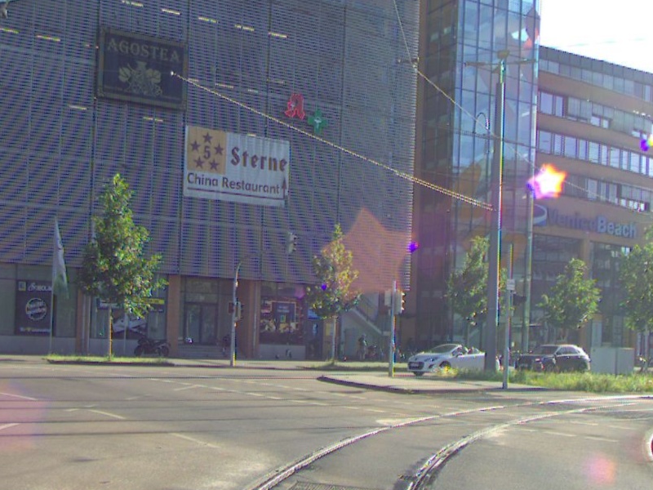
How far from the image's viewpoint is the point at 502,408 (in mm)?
17947

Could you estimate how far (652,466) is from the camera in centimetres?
998

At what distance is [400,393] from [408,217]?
139ft

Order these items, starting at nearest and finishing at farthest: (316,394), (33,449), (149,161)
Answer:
(33,449) → (316,394) → (149,161)

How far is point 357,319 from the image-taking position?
54295mm

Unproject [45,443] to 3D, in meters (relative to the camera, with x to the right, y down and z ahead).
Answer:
(-3.05, 2.06, 8.31)

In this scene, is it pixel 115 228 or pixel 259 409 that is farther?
pixel 115 228

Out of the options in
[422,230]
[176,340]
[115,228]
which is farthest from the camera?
[422,230]

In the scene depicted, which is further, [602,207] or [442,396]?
[602,207]

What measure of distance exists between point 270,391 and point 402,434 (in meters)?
7.50

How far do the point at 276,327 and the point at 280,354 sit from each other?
5.25ft

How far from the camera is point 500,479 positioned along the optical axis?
8224mm

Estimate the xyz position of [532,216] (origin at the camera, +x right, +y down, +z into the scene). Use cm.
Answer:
(1674, -210, 6938)

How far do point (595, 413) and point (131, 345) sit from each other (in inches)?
1261

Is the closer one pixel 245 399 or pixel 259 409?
pixel 259 409

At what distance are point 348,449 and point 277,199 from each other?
4069cm

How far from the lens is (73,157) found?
143 ft

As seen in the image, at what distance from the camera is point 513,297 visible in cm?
2632

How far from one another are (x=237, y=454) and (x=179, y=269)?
3907 cm

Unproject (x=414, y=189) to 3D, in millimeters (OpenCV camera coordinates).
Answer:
(6530, -4007, 63441)

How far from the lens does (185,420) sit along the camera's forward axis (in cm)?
1153

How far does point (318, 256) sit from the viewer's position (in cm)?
4323

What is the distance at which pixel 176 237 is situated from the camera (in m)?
46.5
